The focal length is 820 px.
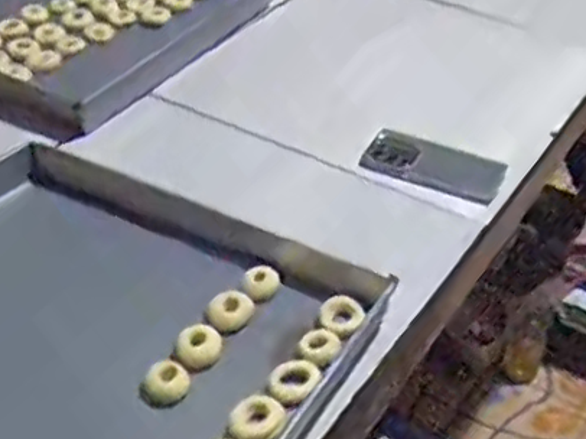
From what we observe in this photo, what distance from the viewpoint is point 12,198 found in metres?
0.823

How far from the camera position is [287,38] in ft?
5.530

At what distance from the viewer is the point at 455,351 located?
1919 mm

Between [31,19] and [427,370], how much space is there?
1.134 metres

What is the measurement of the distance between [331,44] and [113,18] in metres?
0.527

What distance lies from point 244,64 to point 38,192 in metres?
1.006

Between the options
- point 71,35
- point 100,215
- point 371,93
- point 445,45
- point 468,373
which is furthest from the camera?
point 468,373

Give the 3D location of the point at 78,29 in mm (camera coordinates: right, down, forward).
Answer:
(-320, -283, 1232)

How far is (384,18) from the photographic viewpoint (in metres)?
1.534

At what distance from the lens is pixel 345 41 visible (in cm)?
163.8

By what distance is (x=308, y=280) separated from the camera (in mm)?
832

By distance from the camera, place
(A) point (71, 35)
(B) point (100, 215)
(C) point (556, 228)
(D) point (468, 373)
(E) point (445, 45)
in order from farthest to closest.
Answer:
(C) point (556, 228)
(D) point (468, 373)
(E) point (445, 45)
(A) point (71, 35)
(B) point (100, 215)

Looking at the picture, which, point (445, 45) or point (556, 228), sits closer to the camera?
point (445, 45)

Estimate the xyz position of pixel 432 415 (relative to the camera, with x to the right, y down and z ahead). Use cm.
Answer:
(30.5, 42.8, 177.7)

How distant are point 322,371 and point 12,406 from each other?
0.339 m

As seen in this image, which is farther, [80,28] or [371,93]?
[371,93]

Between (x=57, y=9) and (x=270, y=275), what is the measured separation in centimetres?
66.5

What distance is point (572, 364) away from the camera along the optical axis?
6.524 feet

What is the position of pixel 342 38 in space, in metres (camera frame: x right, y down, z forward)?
(0.098, -0.358, 1.638)

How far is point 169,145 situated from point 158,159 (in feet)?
0.085

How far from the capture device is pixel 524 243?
2.017m

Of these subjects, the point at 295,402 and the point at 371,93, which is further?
the point at 371,93

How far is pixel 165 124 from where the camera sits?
1.089 metres
